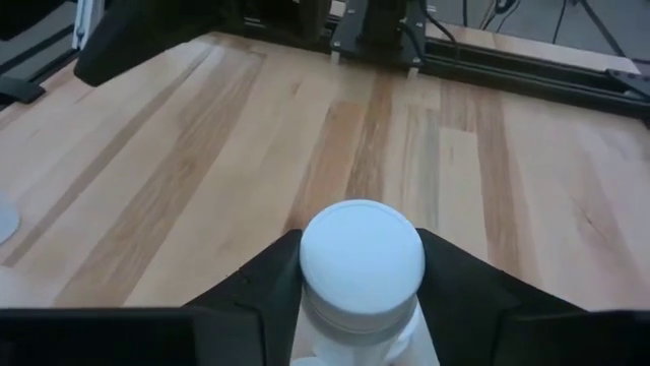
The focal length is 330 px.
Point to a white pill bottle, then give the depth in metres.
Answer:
[361, 259], 0.090 metres

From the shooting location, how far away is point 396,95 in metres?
0.42

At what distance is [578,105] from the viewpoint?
1.439 feet

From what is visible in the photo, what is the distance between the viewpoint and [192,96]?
381 mm

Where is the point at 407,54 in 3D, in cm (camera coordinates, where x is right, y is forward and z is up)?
(10.9, 43.7, 17.4)

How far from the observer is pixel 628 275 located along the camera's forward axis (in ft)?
0.92

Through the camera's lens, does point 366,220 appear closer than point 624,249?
Yes

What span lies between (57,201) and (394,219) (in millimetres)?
303

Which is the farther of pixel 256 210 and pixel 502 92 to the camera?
pixel 502 92

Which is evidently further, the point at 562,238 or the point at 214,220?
the point at 562,238

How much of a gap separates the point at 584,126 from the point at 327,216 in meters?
0.46

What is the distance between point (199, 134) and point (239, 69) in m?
0.13

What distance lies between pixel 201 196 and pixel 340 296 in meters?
0.24

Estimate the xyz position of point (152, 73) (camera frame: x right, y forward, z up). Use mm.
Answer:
(-211, 400, 136)

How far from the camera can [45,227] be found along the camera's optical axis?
26.0cm

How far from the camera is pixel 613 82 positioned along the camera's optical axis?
454 mm

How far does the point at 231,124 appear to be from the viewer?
1.166 feet

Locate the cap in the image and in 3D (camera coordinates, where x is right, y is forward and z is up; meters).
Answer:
(355, 304), at (0.008, 0.084, -0.030)

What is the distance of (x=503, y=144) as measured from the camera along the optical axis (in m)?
0.38
